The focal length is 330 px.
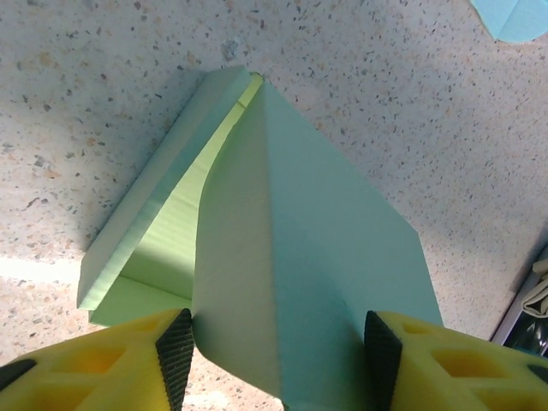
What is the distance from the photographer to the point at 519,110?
28.9 centimetres

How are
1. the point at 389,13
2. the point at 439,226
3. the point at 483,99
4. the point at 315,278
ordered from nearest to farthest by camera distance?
the point at 315,278
the point at 389,13
the point at 483,99
the point at 439,226

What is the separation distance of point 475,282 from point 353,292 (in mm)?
333

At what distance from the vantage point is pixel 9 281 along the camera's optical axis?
0.445ft

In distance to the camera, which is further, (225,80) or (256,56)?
(256,56)

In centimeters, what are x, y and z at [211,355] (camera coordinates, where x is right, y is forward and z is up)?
(-1.6, 8.4, -3.8)

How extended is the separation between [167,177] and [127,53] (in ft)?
0.173

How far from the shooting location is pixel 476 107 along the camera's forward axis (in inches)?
10.09

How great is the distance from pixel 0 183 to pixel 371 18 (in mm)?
191

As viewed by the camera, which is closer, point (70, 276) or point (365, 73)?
point (70, 276)

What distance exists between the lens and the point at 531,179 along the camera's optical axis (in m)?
0.348

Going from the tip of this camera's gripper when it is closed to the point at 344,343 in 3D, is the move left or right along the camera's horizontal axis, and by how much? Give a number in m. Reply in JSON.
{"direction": "right", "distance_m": 0.017}

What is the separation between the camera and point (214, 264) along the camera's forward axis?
0.336 feet

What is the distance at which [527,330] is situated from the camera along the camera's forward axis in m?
0.450

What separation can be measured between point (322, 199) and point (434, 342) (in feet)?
0.194

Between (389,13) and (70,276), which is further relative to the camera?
(389,13)

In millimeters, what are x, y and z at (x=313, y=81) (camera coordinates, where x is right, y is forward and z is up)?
(21, 176, 65)

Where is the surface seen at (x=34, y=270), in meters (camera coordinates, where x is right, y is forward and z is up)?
(-0.101, 0.139, -0.027)

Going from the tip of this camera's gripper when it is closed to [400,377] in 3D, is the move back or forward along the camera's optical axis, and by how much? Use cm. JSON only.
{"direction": "back", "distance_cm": 2.4}

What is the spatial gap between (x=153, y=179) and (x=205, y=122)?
0.099 feet

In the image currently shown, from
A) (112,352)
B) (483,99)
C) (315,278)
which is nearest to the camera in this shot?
(112,352)

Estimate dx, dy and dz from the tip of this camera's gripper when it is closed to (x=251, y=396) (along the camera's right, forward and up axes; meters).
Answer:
(-0.018, 0.144, -0.103)

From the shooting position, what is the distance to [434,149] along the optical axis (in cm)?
24.8

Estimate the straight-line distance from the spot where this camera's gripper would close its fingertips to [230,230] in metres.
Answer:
0.032

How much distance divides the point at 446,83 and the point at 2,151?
0.830 feet

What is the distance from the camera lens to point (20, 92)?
0.117 m

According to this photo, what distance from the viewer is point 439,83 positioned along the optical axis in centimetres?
22.6
